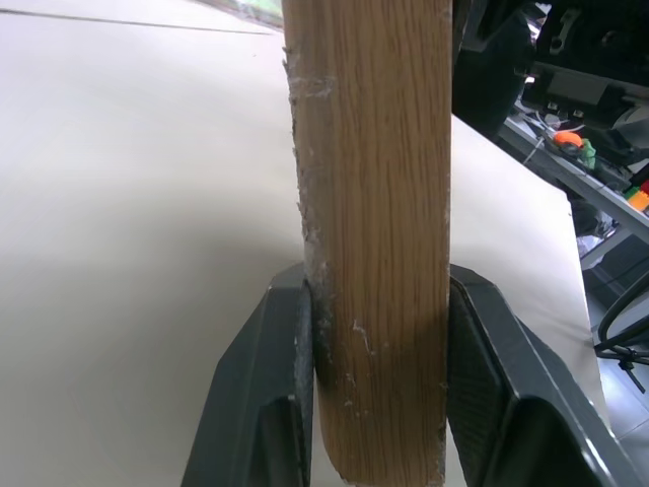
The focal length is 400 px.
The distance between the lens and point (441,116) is 6.8 cm.
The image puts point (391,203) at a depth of 6.8 cm.
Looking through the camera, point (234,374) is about 6.0 cm away.
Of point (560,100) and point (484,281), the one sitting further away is point (560,100).
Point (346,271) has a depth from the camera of 7.0 cm.
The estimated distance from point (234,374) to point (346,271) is 2.5 cm.
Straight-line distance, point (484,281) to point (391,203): 2.6 cm.
